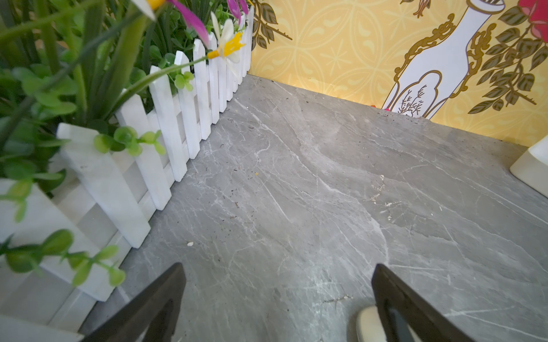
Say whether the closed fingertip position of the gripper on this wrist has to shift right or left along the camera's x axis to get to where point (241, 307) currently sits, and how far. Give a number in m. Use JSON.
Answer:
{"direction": "left", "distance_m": 0.027}

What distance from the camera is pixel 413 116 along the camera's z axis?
47.8 centimetres

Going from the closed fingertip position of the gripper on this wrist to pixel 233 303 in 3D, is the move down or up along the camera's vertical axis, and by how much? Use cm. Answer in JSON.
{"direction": "down", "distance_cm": 5.6}

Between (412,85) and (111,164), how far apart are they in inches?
21.68

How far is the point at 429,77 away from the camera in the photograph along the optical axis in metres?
0.42

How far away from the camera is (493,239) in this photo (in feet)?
0.80

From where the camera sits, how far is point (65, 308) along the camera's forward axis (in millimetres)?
113

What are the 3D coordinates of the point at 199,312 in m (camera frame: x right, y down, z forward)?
(-0.059, 0.108, 0.149)

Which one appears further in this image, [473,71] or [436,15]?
[473,71]

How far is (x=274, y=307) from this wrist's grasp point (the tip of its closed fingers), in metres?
0.09

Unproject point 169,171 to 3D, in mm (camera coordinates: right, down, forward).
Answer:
(-110, 5, 199)

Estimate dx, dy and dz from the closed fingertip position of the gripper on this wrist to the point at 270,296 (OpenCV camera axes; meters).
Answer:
(-0.004, 0.055, 0.069)

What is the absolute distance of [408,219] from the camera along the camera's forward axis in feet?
0.80

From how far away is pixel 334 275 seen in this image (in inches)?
7.29

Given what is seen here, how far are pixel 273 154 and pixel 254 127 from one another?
6.4 cm

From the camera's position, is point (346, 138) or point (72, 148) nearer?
point (72, 148)

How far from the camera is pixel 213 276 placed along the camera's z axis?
0.548 feet

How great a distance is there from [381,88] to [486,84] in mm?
211

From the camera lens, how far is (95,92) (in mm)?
100

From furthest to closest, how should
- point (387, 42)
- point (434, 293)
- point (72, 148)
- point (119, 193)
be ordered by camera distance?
point (387, 42) → point (434, 293) → point (119, 193) → point (72, 148)

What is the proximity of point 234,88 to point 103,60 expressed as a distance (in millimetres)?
283

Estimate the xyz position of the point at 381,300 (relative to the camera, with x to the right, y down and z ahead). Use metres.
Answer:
(0.049, 0.057, 0.087)

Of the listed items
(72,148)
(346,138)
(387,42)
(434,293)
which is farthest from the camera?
(387,42)

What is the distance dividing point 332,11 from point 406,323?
0.46 metres

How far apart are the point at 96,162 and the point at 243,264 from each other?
0.435 feet

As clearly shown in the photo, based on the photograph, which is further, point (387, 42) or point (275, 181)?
point (387, 42)

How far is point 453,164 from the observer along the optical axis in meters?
0.34
